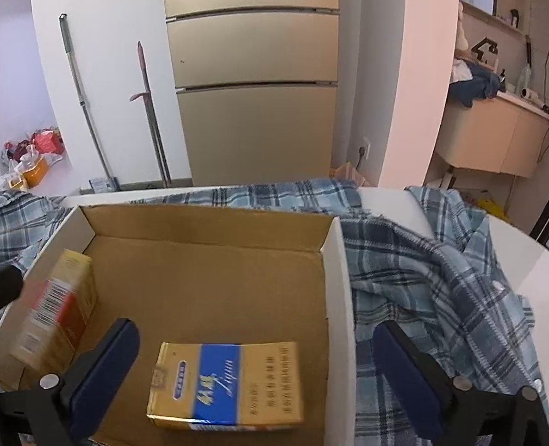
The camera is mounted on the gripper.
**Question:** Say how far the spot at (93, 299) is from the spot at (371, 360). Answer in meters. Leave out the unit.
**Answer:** 0.208

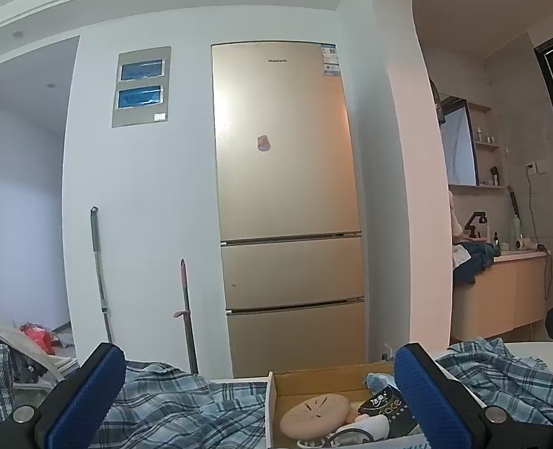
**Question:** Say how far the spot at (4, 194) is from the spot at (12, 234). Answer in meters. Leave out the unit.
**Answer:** 0.400

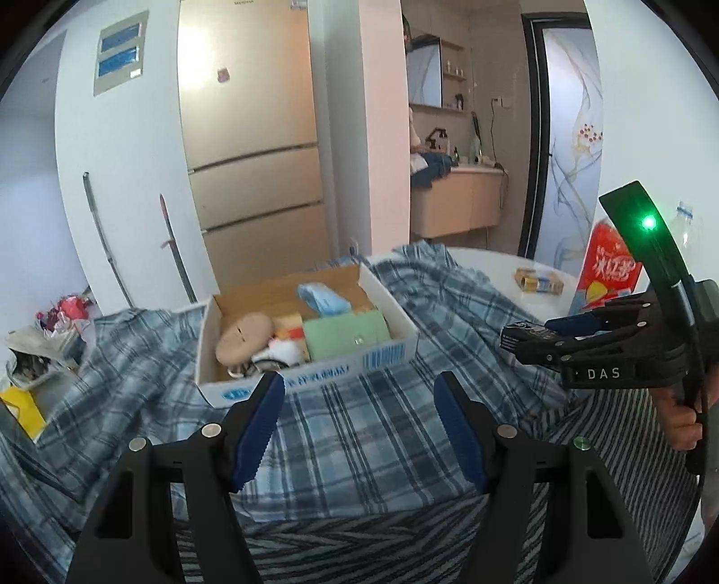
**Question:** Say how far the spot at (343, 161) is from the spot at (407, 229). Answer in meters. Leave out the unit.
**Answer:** 0.522

